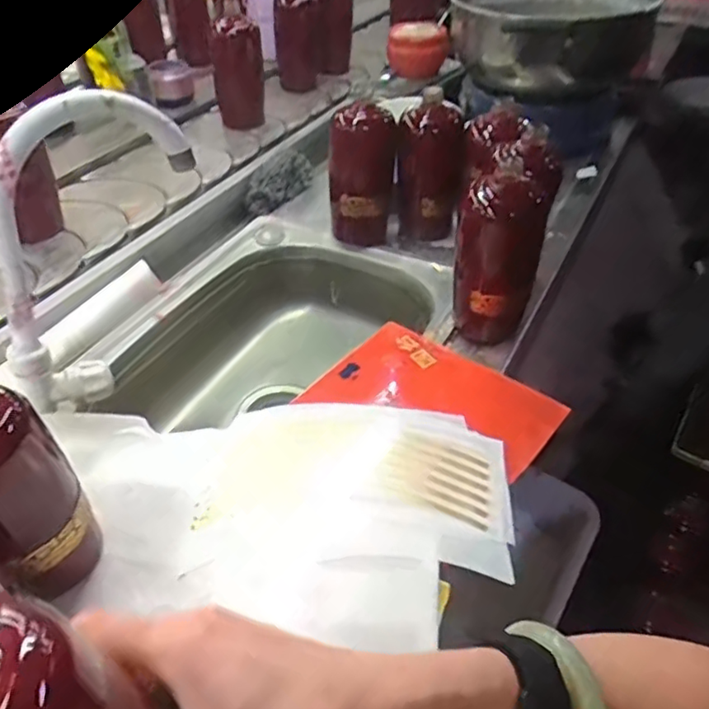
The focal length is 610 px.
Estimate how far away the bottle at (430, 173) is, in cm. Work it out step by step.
Endpoints: (433, 85), (425, 241)
True size ≈ 19.9 cm
Size in pixels = √((433 − 425)² + (241 − 85)²) = 156 px
Distance = focal length × true size / size in pixels = 610 × 19.9 / 156 = 77.8 cm
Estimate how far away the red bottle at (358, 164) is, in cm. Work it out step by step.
Endpoints: (365, 99), (360, 246)
True size ≈ 18.8 cm
Size in pixels = √((365 − 360)² + (246 − 99)²) = 147 px
Distance = focal length × true size / size in pixels = 610 × 18.8 / 147 = 78.0 cm
